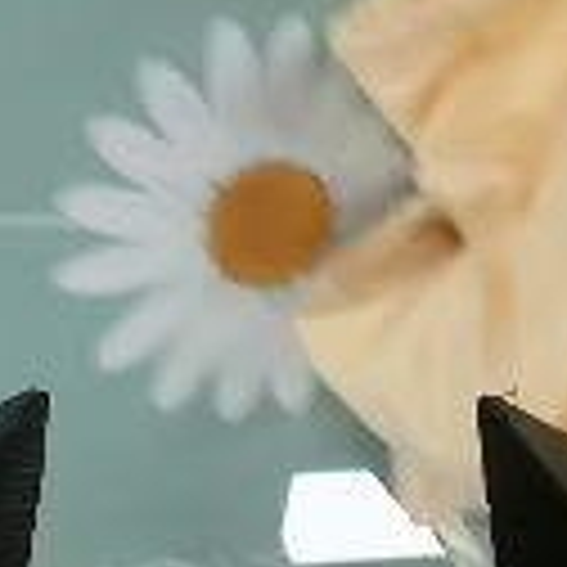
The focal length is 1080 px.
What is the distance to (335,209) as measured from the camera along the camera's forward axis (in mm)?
320

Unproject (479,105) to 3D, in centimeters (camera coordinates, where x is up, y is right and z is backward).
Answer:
(5.3, 5.8, -32.0)

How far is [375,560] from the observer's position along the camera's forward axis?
1.156 feet

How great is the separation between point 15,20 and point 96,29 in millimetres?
21

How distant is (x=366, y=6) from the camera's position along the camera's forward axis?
309 millimetres

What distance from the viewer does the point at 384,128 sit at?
12.56 inches

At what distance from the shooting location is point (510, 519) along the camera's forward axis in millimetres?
111

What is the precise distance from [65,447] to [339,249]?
9.9cm

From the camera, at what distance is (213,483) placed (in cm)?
32.8

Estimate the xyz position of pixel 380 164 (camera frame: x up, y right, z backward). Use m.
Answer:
(0.036, 0.029, -0.321)

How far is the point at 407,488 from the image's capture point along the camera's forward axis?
13.75 inches

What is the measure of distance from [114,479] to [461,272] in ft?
0.393

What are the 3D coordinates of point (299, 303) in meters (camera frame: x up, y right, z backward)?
(-0.006, 0.005, -0.323)

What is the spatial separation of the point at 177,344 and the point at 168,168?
0.051 meters

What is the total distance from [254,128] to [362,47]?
4.0 cm

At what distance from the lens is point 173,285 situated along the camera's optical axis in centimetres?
30.8

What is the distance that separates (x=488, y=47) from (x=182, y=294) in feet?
0.380

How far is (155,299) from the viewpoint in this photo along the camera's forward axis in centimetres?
30.7
